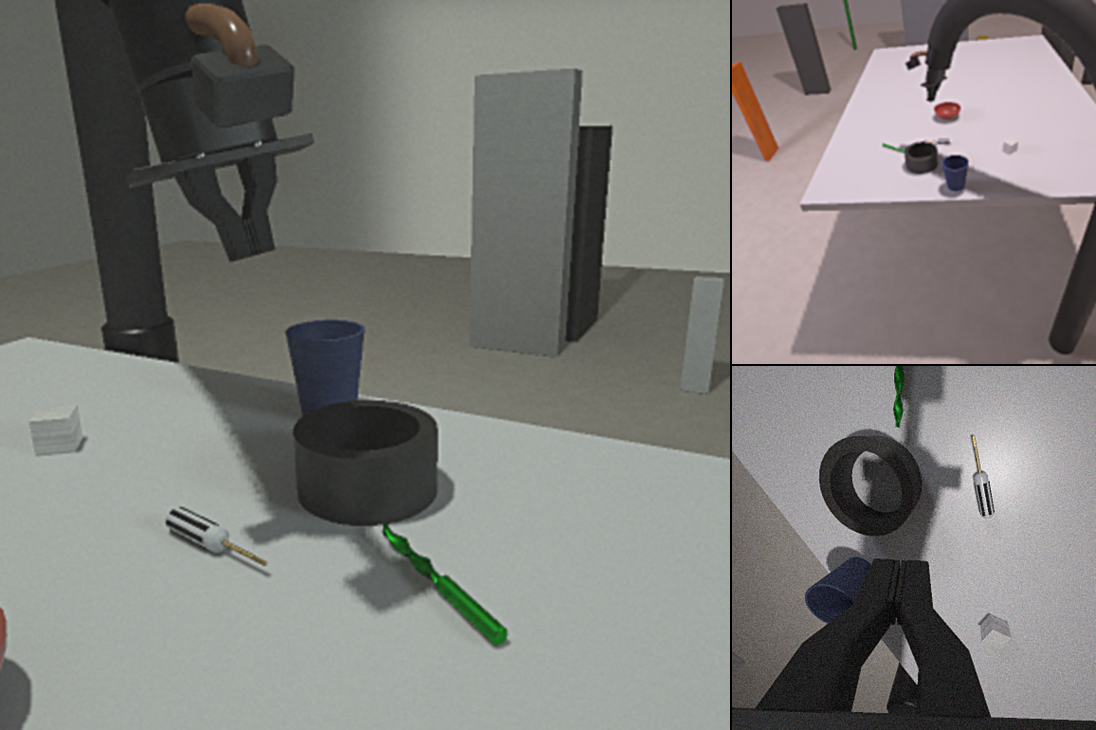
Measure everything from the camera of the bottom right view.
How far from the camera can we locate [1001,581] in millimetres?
286

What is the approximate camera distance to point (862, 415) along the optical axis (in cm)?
22.7

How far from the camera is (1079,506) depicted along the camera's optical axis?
219mm

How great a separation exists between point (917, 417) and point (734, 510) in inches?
54.29

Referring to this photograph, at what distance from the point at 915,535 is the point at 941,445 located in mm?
114

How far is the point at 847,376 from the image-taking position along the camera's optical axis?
213mm

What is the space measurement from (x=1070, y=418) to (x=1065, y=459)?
0.118 feet

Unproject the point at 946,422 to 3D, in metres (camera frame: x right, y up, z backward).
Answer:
(0.035, 0.129, -0.212)

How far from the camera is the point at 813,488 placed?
0.282m

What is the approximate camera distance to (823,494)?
228mm

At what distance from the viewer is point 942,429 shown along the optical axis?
0.706ft

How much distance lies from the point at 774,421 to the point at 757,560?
1372 mm

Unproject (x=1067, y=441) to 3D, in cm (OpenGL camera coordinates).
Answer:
(15.3, 10.5, -19.5)

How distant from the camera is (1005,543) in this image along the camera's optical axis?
258mm

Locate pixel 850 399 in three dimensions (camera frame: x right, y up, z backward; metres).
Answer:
(-0.065, 0.155, -0.223)

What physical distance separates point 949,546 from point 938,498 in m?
0.067

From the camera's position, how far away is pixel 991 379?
18.8 cm

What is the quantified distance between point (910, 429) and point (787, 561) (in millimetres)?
1324
